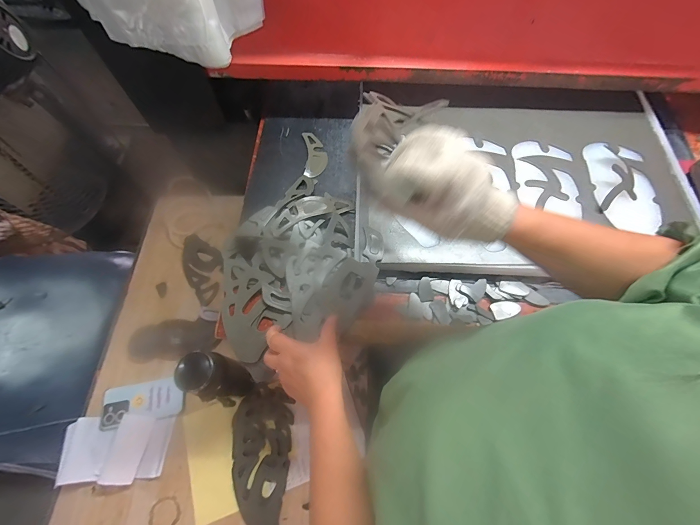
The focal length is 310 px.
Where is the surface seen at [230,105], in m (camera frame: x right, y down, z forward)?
(-0.260, -0.340, 0.665)

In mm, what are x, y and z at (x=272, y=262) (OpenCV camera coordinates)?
(-126, 0, 499)

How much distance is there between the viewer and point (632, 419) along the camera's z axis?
174mm

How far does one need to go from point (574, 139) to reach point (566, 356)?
1.783ft

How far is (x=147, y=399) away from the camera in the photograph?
2.187 feet

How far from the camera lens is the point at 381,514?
9.18 inches

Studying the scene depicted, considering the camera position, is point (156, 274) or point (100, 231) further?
point (100, 231)

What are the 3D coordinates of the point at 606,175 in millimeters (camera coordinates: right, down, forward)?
(466, -158, 558)

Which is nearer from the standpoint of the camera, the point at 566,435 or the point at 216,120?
the point at 566,435

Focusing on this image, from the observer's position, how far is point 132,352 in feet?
2.307

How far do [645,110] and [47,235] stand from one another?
2.070m

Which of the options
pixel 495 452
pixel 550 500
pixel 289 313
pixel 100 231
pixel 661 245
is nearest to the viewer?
pixel 550 500

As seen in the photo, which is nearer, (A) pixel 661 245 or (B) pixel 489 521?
(B) pixel 489 521

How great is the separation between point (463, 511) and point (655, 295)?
0.259 meters

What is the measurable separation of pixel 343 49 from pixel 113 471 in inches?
35.78

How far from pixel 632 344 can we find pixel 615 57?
71.6 cm

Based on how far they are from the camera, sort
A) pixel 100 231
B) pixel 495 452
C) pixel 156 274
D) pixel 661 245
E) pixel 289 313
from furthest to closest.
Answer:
pixel 100 231, pixel 156 274, pixel 289 313, pixel 661 245, pixel 495 452

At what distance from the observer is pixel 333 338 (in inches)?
16.43

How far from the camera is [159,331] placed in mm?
708

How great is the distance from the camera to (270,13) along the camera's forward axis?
50.9 cm

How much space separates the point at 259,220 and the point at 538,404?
0.467 metres

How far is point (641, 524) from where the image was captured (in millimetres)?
141

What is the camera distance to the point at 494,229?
0.960 ft
